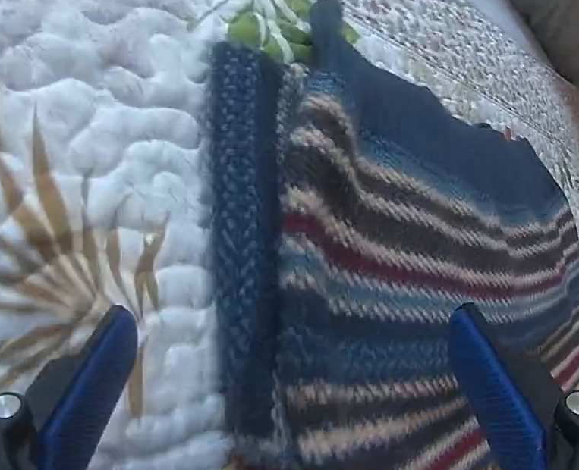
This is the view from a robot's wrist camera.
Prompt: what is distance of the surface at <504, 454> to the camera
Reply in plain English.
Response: The camera depth at the surface at <504, 454> is 0.082 m.

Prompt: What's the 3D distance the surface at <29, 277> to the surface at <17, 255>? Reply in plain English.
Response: In the real scene, the surface at <29, 277> and the surface at <17, 255> are separated by 0.008 m, point to point.

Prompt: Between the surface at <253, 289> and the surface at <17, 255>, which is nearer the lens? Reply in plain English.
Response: Between the surface at <17, 255> and the surface at <253, 289>, the one closer to the camera is the surface at <17, 255>.

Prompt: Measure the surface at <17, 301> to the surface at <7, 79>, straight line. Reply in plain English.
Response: The surface at <7, 79> lies at a distance from the surface at <17, 301> of about 0.072 m.

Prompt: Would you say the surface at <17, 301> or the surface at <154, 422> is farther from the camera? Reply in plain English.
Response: In terms of distance to the camera, between the surface at <17, 301> and the surface at <154, 422> the larger belongs to the surface at <154, 422>.

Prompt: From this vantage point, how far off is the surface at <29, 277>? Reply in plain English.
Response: The distance from the camera to the surface at <29, 277> is 0.123 m.

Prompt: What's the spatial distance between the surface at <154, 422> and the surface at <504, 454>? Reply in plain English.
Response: In the real scene, the surface at <154, 422> and the surface at <504, 454> are separated by 0.109 m, point to point.

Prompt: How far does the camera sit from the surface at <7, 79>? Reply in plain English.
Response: From the viewpoint of this photo, the surface at <7, 79> is 0.127 m away.

